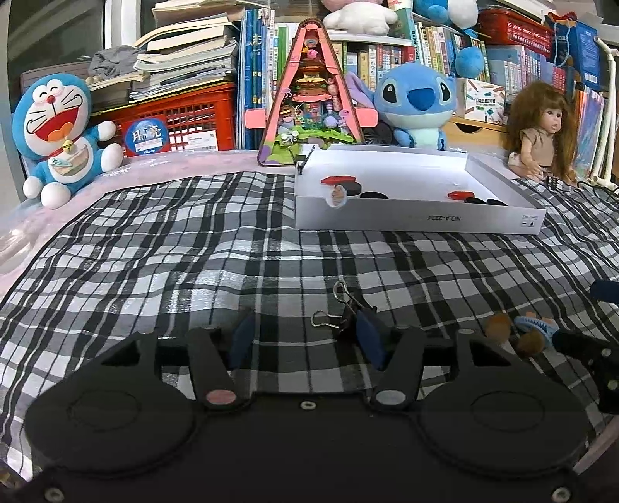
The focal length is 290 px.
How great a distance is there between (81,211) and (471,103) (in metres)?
0.766

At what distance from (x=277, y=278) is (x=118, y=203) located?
27.4cm

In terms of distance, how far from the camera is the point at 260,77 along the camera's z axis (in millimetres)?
475

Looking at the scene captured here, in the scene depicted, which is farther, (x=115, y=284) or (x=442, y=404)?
(x=115, y=284)

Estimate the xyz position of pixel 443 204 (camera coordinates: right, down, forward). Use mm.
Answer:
(131, -38, 255)

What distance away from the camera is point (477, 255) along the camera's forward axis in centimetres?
23.7

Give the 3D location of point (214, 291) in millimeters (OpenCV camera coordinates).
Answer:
(-64, 33, 191)

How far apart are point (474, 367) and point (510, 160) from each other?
620 millimetres

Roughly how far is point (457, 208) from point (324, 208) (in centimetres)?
13.2

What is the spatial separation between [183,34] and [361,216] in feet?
1.529

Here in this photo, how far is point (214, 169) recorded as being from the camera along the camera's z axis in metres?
0.427

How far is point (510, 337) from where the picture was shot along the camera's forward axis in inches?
6.11

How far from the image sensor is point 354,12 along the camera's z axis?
0.473m

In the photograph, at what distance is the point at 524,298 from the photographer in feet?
0.608

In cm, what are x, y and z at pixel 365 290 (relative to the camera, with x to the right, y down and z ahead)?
(4.3, 3.4, 20.7)

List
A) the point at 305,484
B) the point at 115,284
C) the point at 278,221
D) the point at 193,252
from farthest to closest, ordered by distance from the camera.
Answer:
the point at 278,221, the point at 193,252, the point at 115,284, the point at 305,484

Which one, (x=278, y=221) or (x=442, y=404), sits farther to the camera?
(x=278, y=221)

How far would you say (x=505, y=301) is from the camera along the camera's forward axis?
7.36 inches

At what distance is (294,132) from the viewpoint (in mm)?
442

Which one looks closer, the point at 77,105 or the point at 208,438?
the point at 208,438

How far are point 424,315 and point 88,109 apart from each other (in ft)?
1.975

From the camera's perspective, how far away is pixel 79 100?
34.2 centimetres

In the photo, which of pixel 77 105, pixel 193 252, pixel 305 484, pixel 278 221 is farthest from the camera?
pixel 77 105
